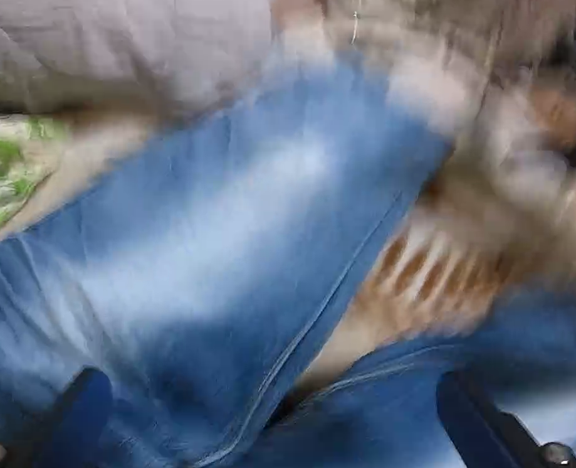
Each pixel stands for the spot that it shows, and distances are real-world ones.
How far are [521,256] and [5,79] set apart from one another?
17.39 inches

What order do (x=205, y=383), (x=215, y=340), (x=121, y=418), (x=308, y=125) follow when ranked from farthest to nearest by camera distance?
(x=308, y=125)
(x=215, y=340)
(x=205, y=383)
(x=121, y=418)

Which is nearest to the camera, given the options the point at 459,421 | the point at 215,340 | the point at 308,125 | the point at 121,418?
the point at 459,421

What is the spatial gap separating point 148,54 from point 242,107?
110mm

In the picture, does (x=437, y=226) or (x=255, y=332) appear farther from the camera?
(x=437, y=226)

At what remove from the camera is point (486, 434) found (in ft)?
0.242

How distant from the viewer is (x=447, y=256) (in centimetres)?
30.2

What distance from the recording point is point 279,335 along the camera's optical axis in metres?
0.218

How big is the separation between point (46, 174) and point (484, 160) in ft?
1.475

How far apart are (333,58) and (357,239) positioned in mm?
323

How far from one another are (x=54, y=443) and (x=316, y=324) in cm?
18.1

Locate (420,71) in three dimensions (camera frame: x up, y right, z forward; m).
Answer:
(0.244, 0.199, 0.517)

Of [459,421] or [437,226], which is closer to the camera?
[459,421]

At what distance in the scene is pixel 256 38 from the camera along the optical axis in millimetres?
325

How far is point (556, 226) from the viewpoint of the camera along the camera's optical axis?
35.0 cm

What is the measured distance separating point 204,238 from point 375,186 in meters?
0.147

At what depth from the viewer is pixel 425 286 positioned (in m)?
0.278

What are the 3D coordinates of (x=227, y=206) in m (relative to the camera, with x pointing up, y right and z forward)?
(0.021, -0.045, 0.286)

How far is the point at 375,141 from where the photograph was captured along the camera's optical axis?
357mm

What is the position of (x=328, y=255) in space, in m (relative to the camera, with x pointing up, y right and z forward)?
(-0.014, 0.028, 0.265)

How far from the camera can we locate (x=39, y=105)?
252 mm

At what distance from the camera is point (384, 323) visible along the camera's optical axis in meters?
0.252
